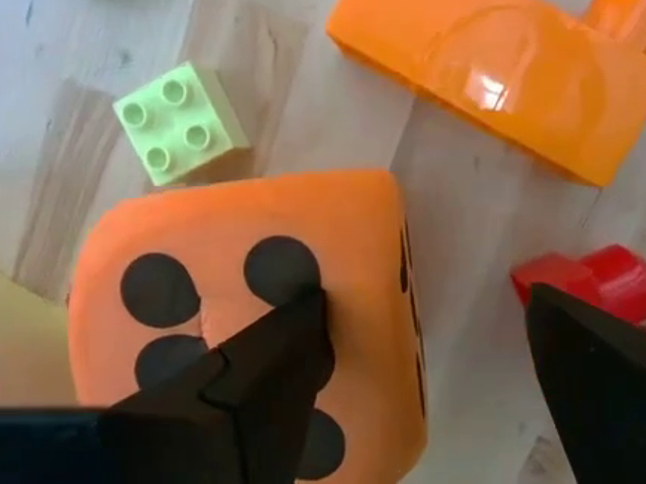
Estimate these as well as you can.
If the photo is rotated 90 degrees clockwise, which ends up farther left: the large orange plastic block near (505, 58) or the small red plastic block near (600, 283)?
the small red plastic block
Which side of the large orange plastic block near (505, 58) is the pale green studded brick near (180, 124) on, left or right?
left
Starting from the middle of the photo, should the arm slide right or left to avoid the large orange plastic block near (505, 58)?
left
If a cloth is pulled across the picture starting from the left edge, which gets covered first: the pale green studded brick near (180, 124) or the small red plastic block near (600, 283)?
the pale green studded brick
